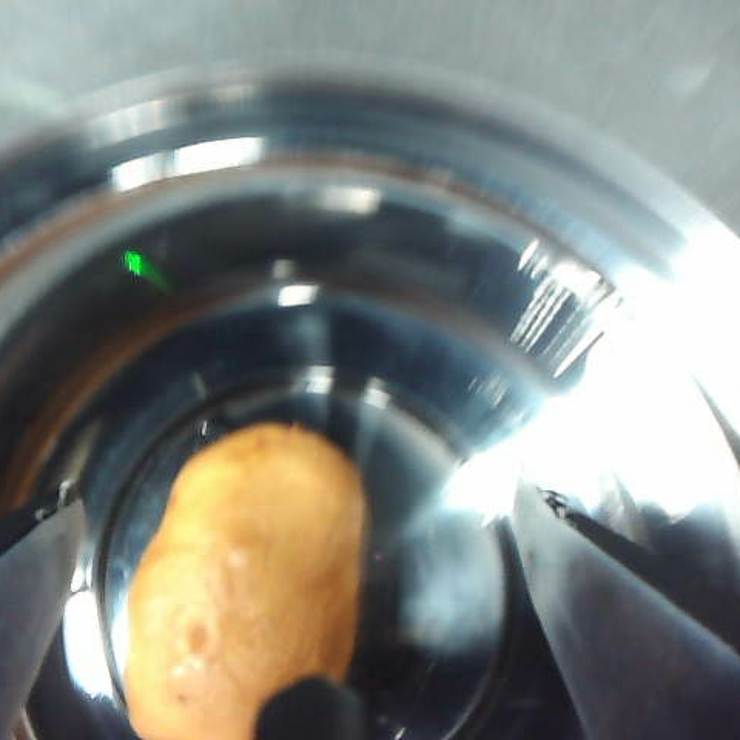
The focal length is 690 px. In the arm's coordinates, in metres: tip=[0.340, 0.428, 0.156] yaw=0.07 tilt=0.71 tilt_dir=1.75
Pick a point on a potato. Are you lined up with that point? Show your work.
Potato: pixel (247, 578)
Going straight down, the gripper lands at: (312, 521)
Offset right in the picture ≈ -0.015 m
Offset up in the picture ≈ -0.013 m
Picture right, in the arm's axes = (cos(yaw), sin(yaw)) = (cos(0.07), sin(0.07)) = (0.998, 0.070)
Picture up, in the arm's axes = (-sin(yaw), cos(yaw)) = (-0.070, 0.998)
Move = offset right × picture right + offset up × picture up = -0.015 × (0.998, 0.070) + (-0.013) × (-0.070, 0.998) = (-0.014, -0.014) m
Target = tip + move = (0.340, 0.428) + (-0.014, -0.014) = (0.326, 0.414) m
Distance to move = √((-0.014)² + (-0.014)²) = 0.01980 m
Lined up (within 0.02 m)? 0.01980 < 0.02, so yes
